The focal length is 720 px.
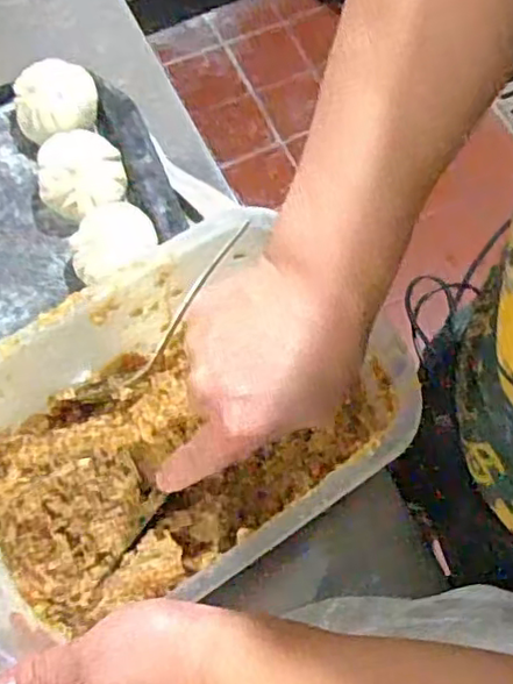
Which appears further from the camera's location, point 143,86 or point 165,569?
point 143,86

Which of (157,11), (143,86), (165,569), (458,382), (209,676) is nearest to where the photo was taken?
(209,676)

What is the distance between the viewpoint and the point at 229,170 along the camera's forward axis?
1.503m

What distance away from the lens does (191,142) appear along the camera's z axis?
668 mm

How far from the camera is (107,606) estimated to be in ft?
1.231

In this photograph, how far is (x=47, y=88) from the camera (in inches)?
24.58

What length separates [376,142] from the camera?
1.038ft

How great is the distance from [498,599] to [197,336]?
0.243 meters

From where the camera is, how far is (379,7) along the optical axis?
305 mm

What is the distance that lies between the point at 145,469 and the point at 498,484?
0.219 metres

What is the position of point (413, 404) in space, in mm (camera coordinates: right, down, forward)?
(92, 37, 407)

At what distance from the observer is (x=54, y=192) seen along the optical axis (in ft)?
1.985

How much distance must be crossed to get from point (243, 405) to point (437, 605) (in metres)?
0.189

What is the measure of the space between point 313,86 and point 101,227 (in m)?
1.120

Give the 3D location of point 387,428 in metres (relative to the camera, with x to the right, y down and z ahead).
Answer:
(0.076, 0.051, 0.403)

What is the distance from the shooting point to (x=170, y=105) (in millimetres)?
675

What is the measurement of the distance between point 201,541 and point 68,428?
135 millimetres

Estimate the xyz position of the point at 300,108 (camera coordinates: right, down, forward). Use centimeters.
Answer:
(10.0, -47.6, 156.9)

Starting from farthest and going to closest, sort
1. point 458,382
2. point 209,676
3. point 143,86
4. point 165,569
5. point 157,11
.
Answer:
1. point 157,11
2. point 143,86
3. point 458,382
4. point 165,569
5. point 209,676

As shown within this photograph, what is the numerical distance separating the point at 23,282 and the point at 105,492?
0.766ft

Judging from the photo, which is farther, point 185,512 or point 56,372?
point 56,372

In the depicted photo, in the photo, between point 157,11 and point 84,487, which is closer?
point 84,487

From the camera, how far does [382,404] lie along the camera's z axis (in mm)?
411
